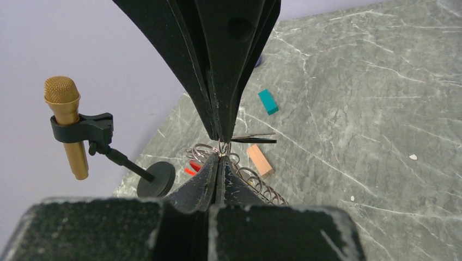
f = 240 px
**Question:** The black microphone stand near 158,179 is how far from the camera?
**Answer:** 56.8cm.

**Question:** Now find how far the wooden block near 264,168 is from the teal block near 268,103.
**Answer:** 17.2cm.

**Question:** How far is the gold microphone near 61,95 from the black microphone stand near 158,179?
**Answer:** 28.1cm.

